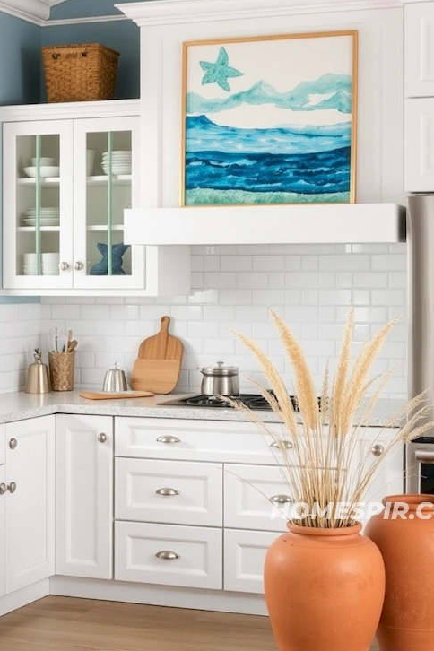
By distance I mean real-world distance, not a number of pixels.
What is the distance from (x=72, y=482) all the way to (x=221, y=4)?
7.13 ft

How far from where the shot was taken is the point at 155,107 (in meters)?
4.92

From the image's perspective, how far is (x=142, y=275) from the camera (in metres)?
5.06

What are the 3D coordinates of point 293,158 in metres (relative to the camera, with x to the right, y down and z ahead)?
(0.33, -0.71, 4.70)

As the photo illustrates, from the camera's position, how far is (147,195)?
16.2ft

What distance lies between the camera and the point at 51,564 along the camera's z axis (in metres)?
4.82

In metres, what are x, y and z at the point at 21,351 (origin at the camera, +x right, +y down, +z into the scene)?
(-0.97, 0.13, 5.48)

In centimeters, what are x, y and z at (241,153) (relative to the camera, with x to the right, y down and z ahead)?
(11, -74, 477)

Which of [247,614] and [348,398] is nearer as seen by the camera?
[348,398]

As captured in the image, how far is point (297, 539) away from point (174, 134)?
2.00m

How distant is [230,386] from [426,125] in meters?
1.47

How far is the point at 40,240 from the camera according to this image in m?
5.27

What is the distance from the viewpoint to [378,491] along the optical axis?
14.6 ft

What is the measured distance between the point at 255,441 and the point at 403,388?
2.72ft

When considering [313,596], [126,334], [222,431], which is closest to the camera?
[313,596]

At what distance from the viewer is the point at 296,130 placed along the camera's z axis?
4.69 m

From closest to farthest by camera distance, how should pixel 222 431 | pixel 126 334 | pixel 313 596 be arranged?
1. pixel 313 596
2. pixel 222 431
3. pixel 126 334

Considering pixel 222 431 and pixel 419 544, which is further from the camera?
pixel 222 431

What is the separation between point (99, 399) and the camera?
4.95m

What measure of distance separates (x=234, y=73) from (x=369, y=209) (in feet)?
2.84

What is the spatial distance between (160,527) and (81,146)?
1.80 m

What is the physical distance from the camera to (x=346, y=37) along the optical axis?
4640 mm

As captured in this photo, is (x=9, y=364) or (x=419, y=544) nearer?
(x=419, y=544)
